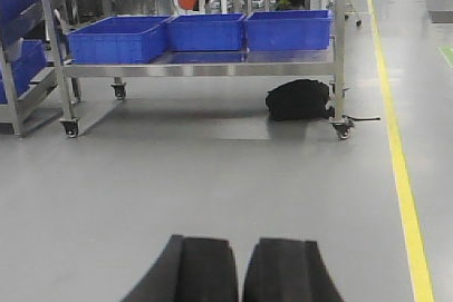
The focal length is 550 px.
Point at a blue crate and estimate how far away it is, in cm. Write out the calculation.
Position in the image: (125, 39)
Edges: (69, 40), (167, 40)
Size in the image = 167 − 69 = 98 px
Actual size ≈ 52.0 cm
Depth = focal length × actual size / size in the image = 550 × 52.0 / 98 = 291.8 cm
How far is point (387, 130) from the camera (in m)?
2.753
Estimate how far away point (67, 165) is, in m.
2.522
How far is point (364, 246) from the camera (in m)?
1.784
